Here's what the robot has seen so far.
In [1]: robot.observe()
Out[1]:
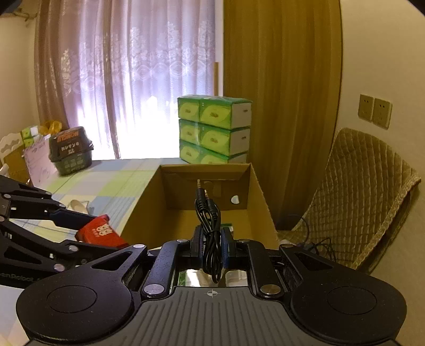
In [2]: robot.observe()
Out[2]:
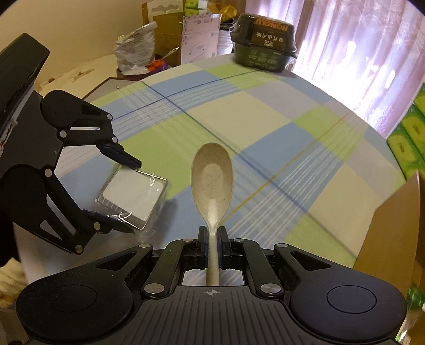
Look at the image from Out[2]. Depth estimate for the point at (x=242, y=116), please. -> 15 inches.
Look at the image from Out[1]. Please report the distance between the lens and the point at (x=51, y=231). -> 16 inches.
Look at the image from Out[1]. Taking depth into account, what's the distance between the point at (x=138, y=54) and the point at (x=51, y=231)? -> 55 inches.
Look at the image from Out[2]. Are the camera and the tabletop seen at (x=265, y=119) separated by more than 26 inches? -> No.
